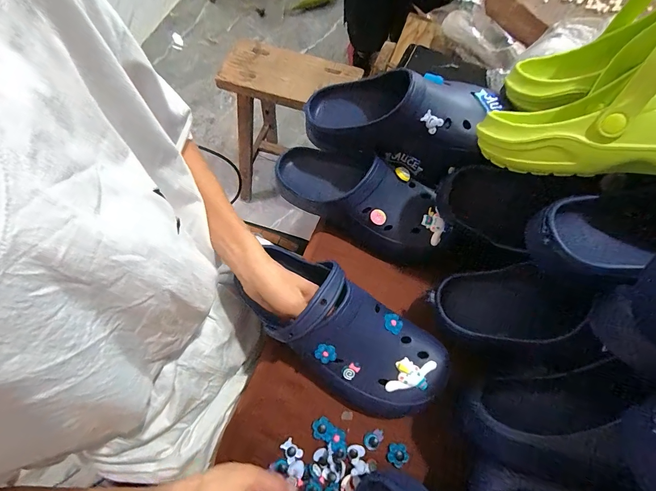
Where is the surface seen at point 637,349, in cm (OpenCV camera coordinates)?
(28.0, 9.4, 29.7)

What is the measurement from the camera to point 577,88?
13.95 inches

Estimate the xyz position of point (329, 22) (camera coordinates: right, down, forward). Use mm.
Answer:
(9, -1248, 1838)

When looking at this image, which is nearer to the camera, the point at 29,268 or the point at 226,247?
the point at 29,268

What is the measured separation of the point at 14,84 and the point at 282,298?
0.260m

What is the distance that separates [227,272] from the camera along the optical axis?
472 millimetres

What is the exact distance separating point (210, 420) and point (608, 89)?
0.620m

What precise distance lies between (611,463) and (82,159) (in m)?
0.441

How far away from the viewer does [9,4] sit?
0.551 ft

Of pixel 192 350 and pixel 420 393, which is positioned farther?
pixel 192 350

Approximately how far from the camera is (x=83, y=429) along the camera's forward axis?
0.867ft

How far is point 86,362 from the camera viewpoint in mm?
226

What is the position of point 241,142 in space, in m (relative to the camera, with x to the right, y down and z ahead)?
(-0.272, -0.326, 1.033)

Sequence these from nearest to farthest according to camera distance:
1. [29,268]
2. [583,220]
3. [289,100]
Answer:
[29,268]
[583,220]
[289,100]

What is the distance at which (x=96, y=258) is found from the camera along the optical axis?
210 mm

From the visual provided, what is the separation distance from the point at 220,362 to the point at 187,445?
134mm

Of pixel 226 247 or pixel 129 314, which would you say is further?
pixel 226 247

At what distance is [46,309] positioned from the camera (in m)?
0.188

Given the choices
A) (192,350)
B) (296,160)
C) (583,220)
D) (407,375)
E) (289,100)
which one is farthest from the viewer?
(289,100)

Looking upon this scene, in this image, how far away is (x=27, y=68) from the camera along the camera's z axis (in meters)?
0.177

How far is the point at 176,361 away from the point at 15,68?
0.335 m

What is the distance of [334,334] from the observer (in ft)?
1.218

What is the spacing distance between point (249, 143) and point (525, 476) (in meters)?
0.997
